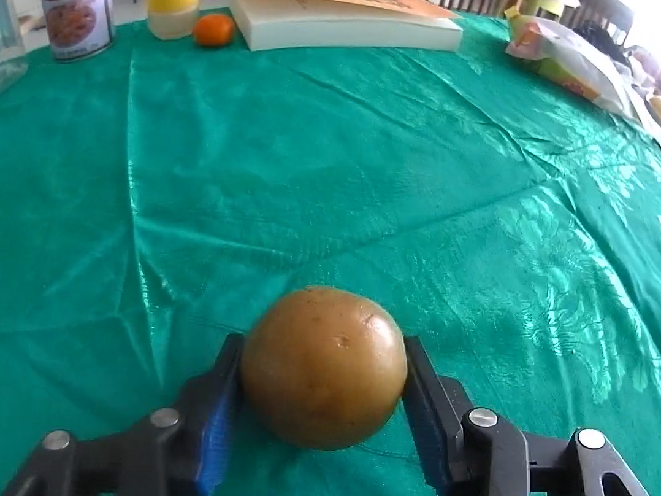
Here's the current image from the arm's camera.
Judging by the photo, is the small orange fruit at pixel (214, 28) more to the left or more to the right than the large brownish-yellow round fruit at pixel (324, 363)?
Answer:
left
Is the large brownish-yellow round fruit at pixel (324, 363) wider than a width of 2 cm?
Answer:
yes
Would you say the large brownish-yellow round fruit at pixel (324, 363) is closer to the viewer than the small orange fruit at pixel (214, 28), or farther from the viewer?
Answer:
closer
